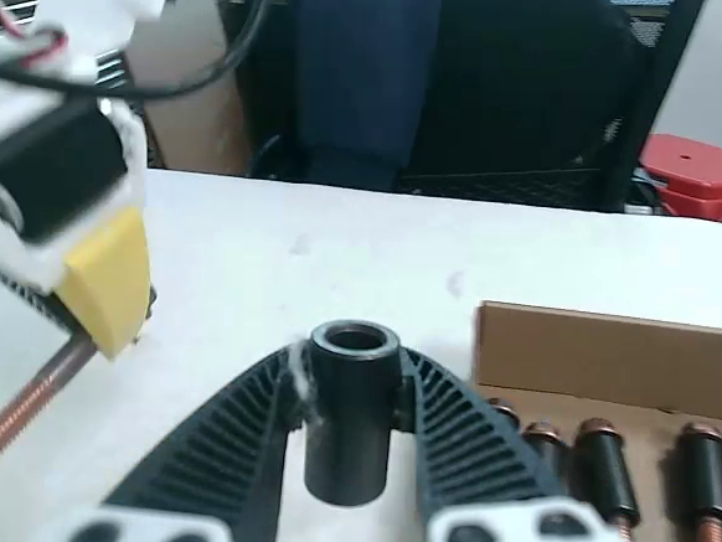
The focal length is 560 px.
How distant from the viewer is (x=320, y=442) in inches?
4.77

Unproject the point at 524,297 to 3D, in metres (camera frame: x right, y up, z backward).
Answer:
(0.095, -0.015, -0.322)

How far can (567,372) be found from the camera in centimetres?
25.6

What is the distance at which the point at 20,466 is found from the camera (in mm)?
232

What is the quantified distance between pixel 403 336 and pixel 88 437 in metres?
0.15

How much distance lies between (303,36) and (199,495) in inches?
17.26

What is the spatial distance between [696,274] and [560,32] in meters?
0.25

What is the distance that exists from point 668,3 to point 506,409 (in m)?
0.41

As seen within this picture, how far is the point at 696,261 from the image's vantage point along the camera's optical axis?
353 millimetres

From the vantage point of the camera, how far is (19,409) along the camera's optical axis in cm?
16.8

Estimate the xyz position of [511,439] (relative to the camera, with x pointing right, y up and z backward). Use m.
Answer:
(0.026, -0.029, -0.095)

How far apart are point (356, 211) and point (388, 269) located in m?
0.07

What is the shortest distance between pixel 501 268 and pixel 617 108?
30.0 cm

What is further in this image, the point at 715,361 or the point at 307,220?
the point at 307,220

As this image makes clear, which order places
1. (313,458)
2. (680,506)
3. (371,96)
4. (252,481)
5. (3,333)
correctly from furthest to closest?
1. (371,96)
2. (3,333)
3. (680,506)
4. (313,458)
5. (252,481)

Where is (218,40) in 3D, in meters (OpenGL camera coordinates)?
(-0.300, 0.488, -1.192)

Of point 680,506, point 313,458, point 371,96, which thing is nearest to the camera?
point 313,458

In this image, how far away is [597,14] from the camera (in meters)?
0.47

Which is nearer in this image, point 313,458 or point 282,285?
point 313,458

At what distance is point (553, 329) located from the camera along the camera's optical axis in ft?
0.81

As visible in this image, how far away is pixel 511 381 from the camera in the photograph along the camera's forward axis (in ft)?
0.87

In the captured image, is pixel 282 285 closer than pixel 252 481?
No

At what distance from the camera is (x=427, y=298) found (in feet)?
1.05
